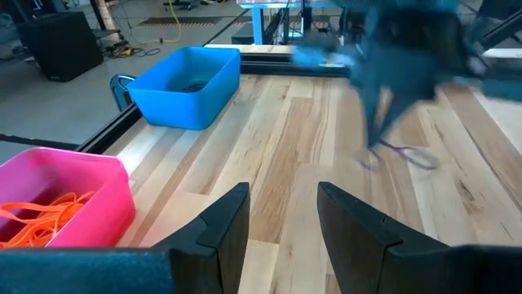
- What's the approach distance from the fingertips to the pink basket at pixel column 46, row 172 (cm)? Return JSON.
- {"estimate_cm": 17}
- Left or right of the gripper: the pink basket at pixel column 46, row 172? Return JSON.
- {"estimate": "left"}
